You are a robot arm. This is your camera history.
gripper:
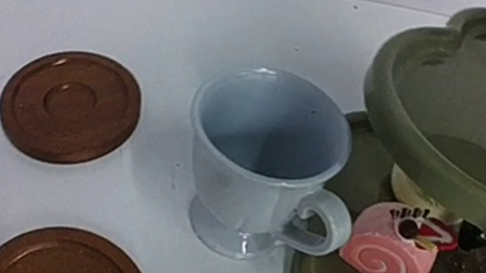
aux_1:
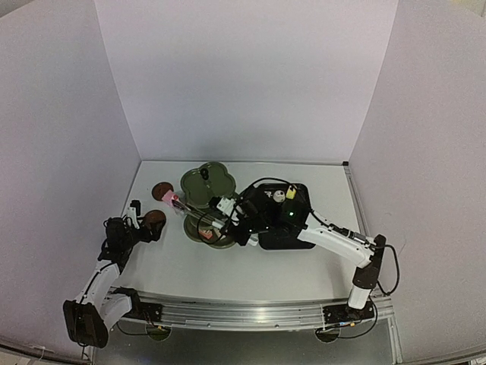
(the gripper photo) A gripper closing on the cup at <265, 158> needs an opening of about 8 centimeters.
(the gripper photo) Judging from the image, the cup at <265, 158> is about 12 centimeters long.
